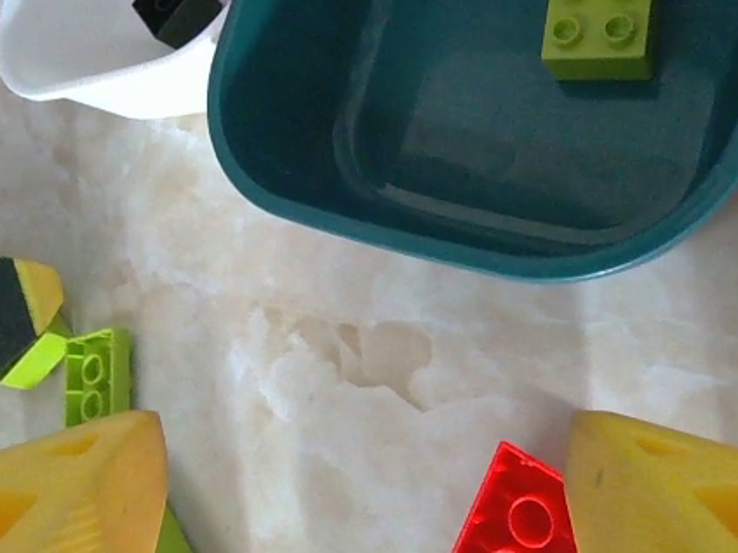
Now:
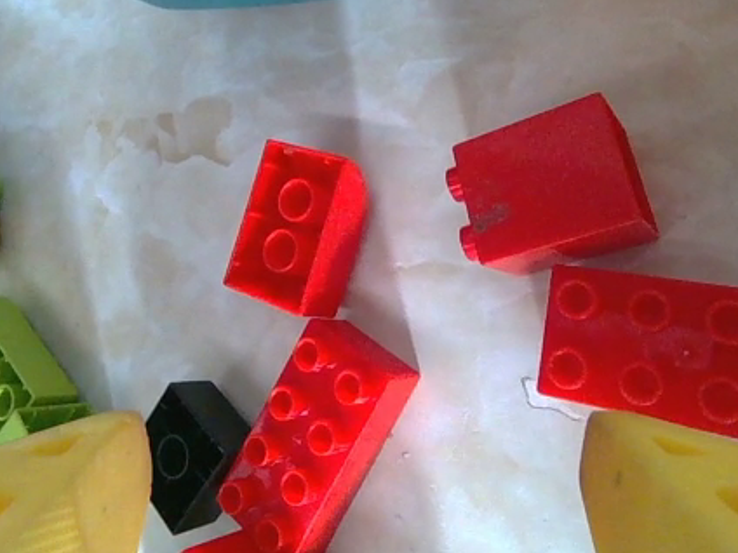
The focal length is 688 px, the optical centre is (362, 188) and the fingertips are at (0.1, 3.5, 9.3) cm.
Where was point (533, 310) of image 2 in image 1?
out of view
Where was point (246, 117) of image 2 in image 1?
[449, 363]
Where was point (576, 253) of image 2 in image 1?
out of view
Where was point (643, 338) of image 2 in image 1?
out of view
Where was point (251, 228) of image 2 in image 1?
[472, 535]
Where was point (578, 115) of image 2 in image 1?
out of view
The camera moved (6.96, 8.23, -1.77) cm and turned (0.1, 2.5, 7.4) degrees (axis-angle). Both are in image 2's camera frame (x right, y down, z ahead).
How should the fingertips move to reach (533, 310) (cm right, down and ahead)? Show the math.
Match in image 1: out of view, so can't triangulate
Estimated depth: about 18.7 cm
Right of the camera = (x - centre x) * depth / focal length = (533 - 362) * 18.7 / 688 = 4.6 cm
Down from the camera = (y - centre y) * depth / focal length = (310 - 188) * 18.7 / 688 = 3.3 cm
Offset = (right, down, depth) - fingertips = (4.6, 3.3, 18.7) - (0.1, 3.5, 9.3) = (4.5, -0.2, 9.4) cm
Between the fingers? no
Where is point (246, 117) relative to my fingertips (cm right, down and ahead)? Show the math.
Match in image 1: (449, 363)
Lens distortion: small
With the camera's turn undone = (449, 363) rotated by (-0.1, -2.5, -7.4) degrees = (441, 353)
Parallax in y = 353 - 117 = 236 px
Pixels from centre = 353 - 188 = 165 px
Depth = (focal length * move down - pixels from centre * move ahead) / parallax = (688 * 8.23 - 165 * (-1.77)) / 236 = (5662.24 - (-292.05)) / 236 = 5954.29 / 236 = 25.2 cm
Right of the camera = (x - centre x) * depth / focal length = (246 - 362) * 25.2 / 688 = -4.2 cm
Down from the camera = (y - centre y) * depth / focal length = (117 - 188) * 25.2 / 688 = -2.6 cm
Offset = (right, down, depth) - fingertips = (-4.2, -2.6, 25.2) - (0.1, 3.5, 9.3) = (-4.3, -6.1, 15.9) cm
Between the fingers? no
